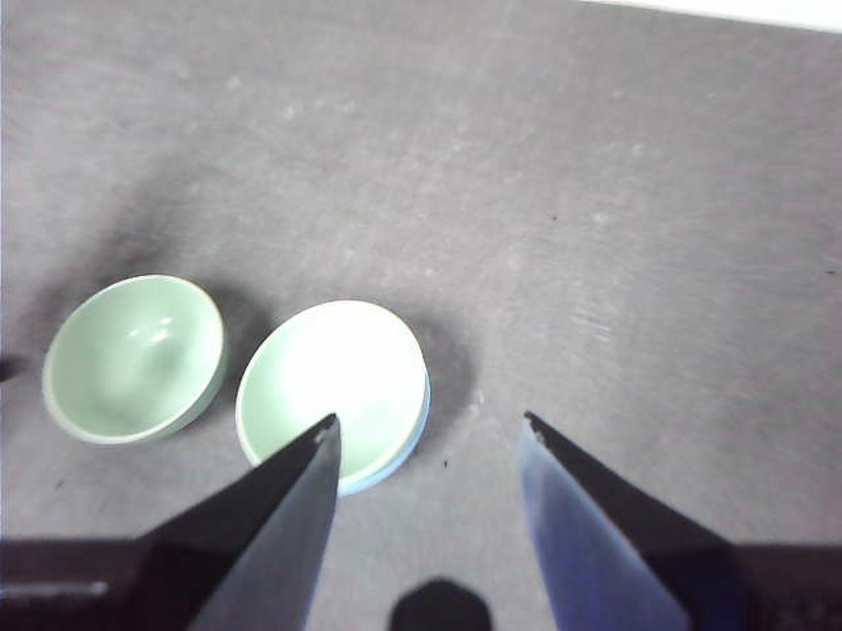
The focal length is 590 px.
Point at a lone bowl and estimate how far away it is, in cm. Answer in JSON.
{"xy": [133, 356], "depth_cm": 49.5}
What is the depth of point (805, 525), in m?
0.401
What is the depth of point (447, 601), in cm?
40.0
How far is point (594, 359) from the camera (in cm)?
46.5
